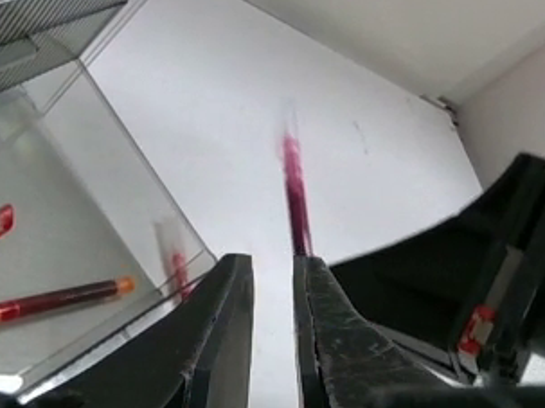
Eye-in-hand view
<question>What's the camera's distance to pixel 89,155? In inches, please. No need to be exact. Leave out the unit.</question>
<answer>18</answer>
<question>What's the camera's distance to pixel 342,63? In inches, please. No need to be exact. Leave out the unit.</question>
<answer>32</answer>
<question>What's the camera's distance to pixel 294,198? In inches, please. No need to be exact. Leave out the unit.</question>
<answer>23</answer>
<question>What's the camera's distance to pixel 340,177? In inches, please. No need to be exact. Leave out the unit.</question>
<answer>26</answer>
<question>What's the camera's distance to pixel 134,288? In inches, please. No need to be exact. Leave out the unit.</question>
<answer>16</answer>
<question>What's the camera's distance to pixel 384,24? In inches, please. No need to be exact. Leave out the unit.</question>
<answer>33</answer>
